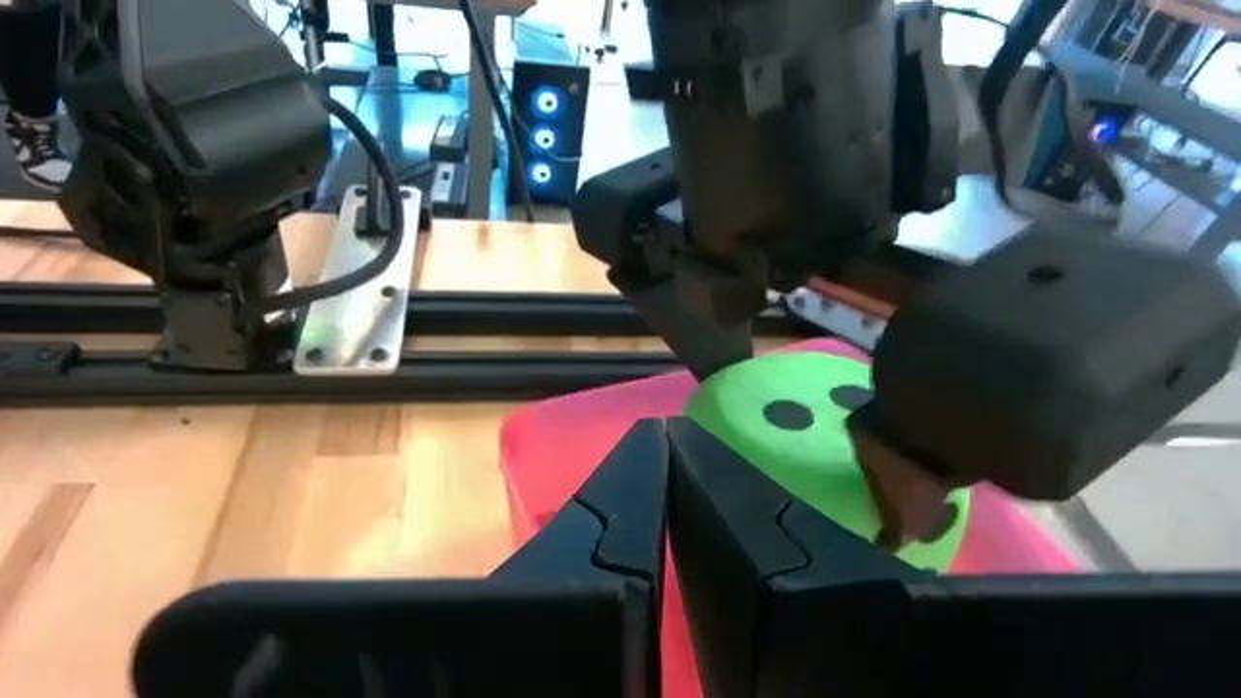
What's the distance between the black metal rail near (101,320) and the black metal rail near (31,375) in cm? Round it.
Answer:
5 centimeters
